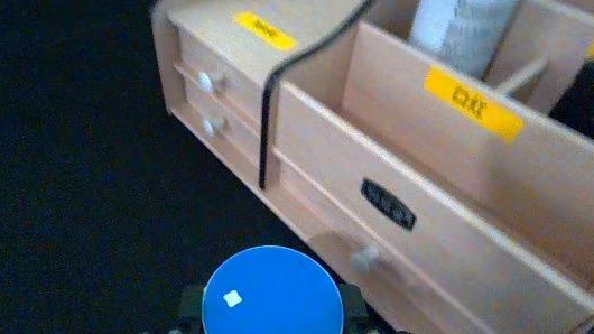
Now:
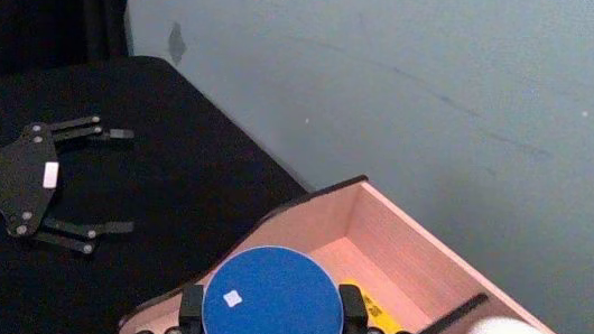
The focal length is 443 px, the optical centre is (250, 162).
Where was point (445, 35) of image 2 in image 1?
out of view
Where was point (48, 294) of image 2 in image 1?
[69, 59]
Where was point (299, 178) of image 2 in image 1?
out of view
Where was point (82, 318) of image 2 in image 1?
[107, 71]
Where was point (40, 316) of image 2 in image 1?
[67, 73]
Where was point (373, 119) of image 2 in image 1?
out of view
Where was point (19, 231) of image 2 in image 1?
out of view
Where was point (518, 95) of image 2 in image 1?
out of view
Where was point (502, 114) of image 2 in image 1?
out of view
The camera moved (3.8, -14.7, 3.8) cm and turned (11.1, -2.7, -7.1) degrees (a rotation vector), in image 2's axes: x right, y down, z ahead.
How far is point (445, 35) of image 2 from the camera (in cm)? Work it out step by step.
In image 1: out of view, so can't triangulate
Depth ≈ 32.7 cm
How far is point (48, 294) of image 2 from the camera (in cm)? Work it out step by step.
In image 1: (69, 59)
Lens distortion: small
Corrected for the turn = (69, 59) rotated by (-11.1, 2.7, 7.1) degrees = (106, 128)
Shift in y = 128 - 294 = -166 px
Pixels from centre = 128 - 162 = -34 px
Depth = (focal length · move down - pixels from centre · move ahead) / shift = (443 · (-14.7) - (-34) · 3.8) / (-166) = (-6512.1 - (-129.2)) / (-166) = -6382.9 / (-166) = 38.5 cm
